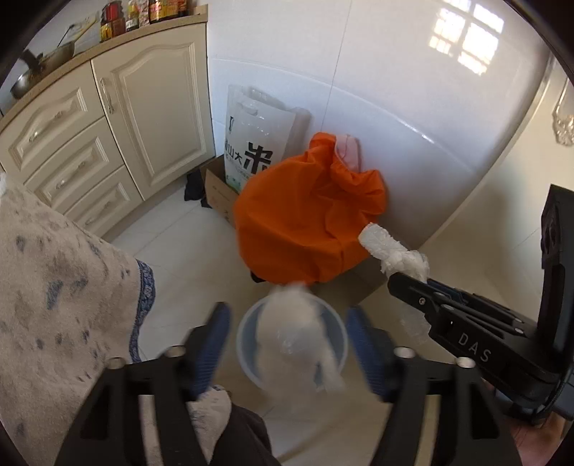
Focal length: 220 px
Where in the image can you see a white printed plastic bag?
(251, 143)
Range to the cream cabinet at (154, 108)? I need it in inches.
22.2 inches
Find a brown cardboard box. Give the pixel, then the depth in inches.
(217, 190), 30.8 inches
Quick one: depth of the bulging orange fabric sack at (312, 215)? I need it in inches.
20.6 inches
